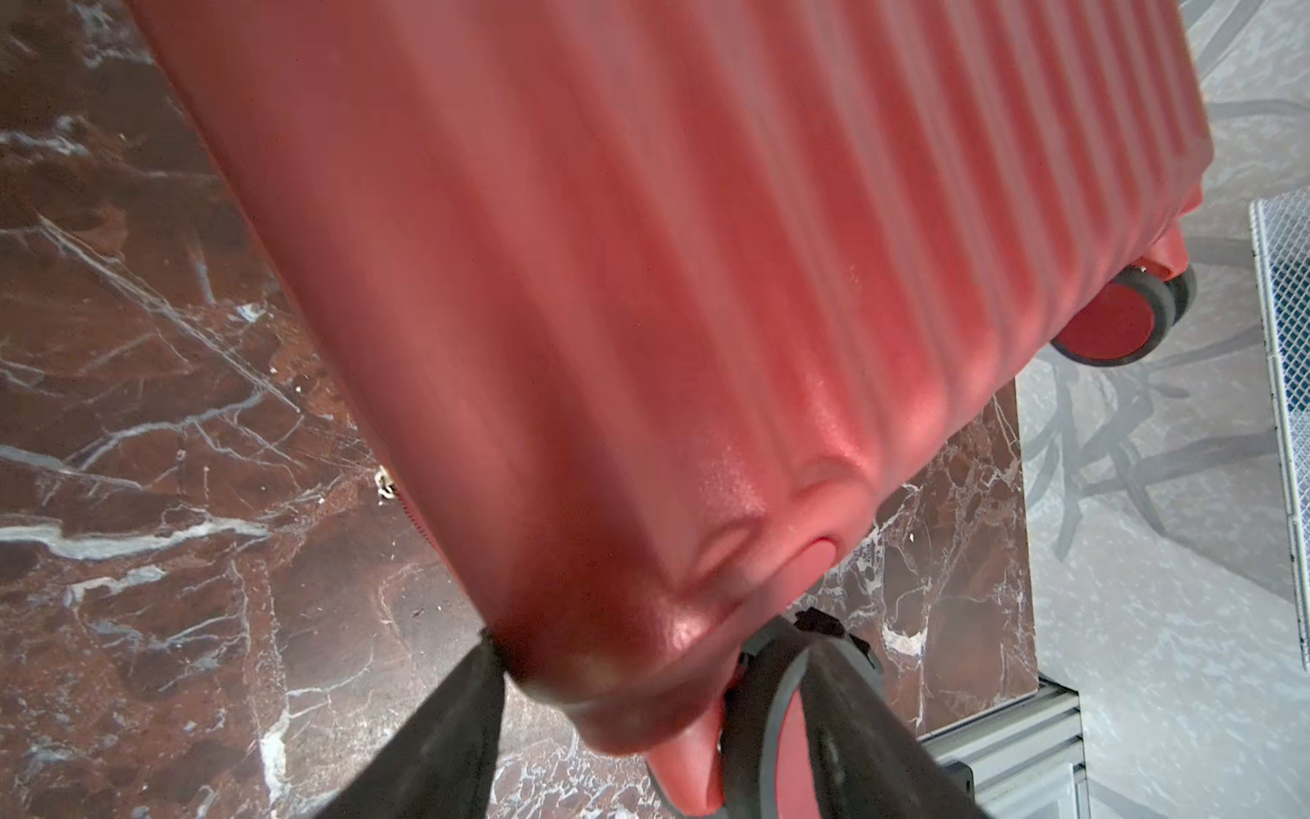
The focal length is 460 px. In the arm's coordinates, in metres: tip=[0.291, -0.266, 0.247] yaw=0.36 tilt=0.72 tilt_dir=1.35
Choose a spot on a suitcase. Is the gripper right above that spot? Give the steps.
Suitcase: at (675, 254)
Going straight down, the gripper lands at: (653, 666)
Offset right in the picture ≈ 0.000 m
Offset up in the picture ≈ 0.079 m
Picture right, in the arm's axes = (cos(yaw), sin(yaw)) = (cos(0.36), sin(0.36)) = (0.936, 0.352)
Picture up, in the arm's axes = (-sin(yaw), cos(yaw)) = (-0.352, 0.936)
Move = offset right * picture right + offset up * picture up = 0.000 * (0.936, 0.352) + 0.079 * (-0.352, 0.936) = (-0.028, 0.074) m
Target = tip + move = (0.291, -0.266) + (-0.028, 0.074) = (0.263, -0.192) m
Length of the move = sqrt((-0.028)^2 + 0.074^2) = 0.079 m
Lined up (within 0.02 m)? 0.079 >= 0.02, so no
